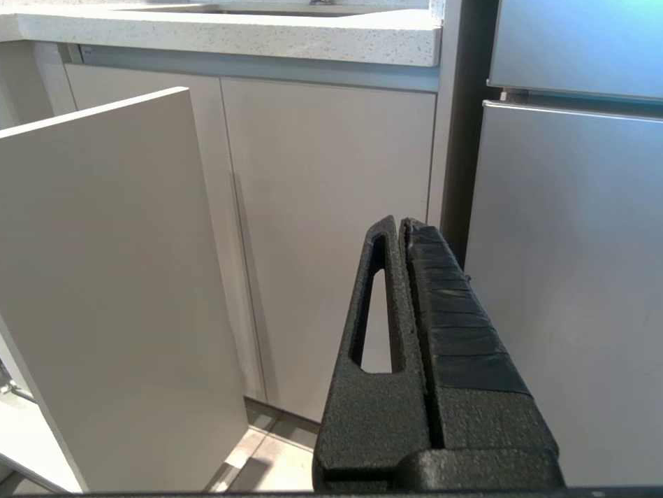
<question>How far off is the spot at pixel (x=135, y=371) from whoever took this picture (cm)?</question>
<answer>Roughly 60.9 cm from the viewpoint.</answer>
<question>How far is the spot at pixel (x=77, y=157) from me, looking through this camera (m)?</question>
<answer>Roughly 0.479 m.</answer>
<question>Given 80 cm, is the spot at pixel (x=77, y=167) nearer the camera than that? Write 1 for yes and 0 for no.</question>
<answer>1</answer>
